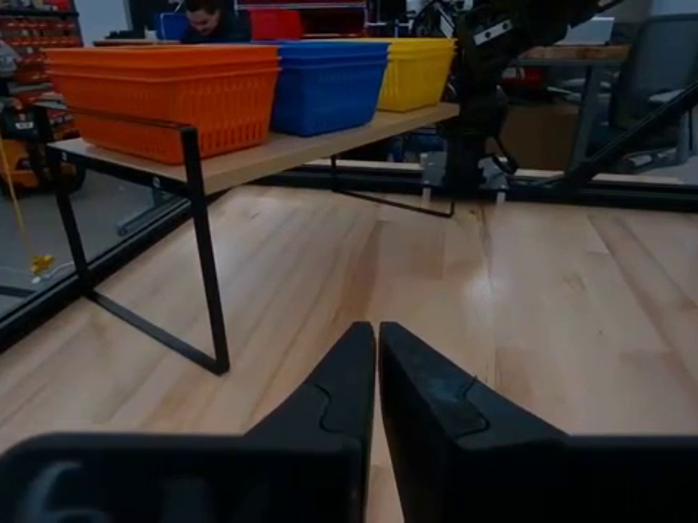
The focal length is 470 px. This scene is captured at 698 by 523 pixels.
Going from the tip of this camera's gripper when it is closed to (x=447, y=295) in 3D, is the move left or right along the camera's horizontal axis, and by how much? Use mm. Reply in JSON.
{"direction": "right", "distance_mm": 85}

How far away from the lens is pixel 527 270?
49.8 cm

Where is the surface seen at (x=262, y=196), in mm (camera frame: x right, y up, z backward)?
(-131, 98, -709)

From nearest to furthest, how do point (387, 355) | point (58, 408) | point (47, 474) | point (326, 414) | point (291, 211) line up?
point (47, 474) → point (326, 414) → point (387, 355) → point (58, 408) → point (291, 211)

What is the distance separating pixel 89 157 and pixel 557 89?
8.130 feet

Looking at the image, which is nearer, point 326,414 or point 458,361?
point 326,414

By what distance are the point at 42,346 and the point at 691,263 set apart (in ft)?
2.103

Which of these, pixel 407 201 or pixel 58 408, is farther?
pixel 407 201

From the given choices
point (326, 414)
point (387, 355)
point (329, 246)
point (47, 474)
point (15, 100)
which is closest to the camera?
point (47, 474)

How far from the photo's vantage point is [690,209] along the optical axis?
66.4 centimetres

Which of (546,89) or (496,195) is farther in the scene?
(546,89)

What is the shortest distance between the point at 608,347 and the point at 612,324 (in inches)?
1.57

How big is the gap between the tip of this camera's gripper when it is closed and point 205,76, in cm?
26.3

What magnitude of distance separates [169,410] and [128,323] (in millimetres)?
128

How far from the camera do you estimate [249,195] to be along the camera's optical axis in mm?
716

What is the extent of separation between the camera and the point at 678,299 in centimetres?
44.5

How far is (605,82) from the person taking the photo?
86.44 inches

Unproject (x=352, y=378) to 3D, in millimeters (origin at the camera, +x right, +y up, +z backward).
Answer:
(1, -19, -75)

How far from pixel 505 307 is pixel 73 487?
0.429 m

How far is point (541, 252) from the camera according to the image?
541 mm

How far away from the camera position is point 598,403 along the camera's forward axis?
1.047ft

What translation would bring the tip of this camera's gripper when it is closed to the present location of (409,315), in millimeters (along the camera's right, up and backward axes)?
(45, -28, -305)

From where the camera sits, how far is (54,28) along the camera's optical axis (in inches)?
145.73

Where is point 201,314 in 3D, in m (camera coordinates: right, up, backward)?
(-0.132, -0.047, -0.417)

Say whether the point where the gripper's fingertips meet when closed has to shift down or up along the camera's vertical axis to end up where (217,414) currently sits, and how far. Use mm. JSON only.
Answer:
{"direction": "down", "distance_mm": 80}

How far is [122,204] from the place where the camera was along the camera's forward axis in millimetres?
3120

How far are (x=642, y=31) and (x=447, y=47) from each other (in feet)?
9.251
